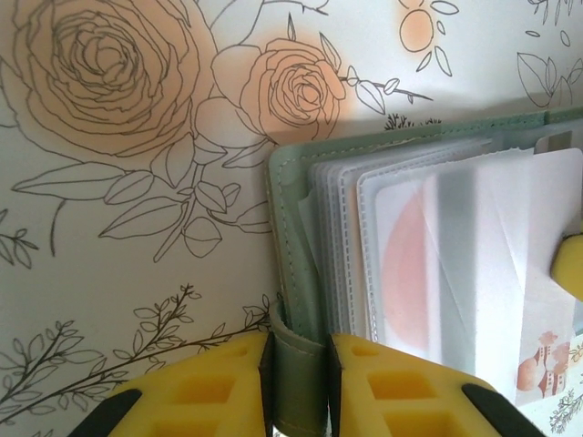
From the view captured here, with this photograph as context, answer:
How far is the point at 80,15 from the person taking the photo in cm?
6.7

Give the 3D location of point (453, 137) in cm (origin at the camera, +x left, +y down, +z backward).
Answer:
(-4.8, -2.5, -10.8)

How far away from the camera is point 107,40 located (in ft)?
0.228

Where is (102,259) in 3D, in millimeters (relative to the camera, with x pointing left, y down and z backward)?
(42, 9, -77)

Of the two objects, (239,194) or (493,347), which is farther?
(493,347)

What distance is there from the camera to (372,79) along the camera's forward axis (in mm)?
97

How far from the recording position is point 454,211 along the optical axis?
0.318 ft

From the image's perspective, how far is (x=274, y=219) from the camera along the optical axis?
0.089 m

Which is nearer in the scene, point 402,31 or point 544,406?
point 402,31

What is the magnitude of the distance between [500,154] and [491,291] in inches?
1.67

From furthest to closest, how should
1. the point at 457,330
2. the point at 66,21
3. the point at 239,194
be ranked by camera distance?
1. the point at 457,330
2. the point at 239,194
3. the point at 66,21

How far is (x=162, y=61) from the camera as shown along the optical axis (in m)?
0.074

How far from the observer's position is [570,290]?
4.35 inches

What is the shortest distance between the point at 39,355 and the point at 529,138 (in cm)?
15.3

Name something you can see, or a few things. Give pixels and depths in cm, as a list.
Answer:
- pale printed insert [410, 264]: 9.4 cm
- card holder [293, 228]: 9.0 cm

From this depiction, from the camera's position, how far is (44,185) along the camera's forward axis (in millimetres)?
69

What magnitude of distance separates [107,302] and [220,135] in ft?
0.150
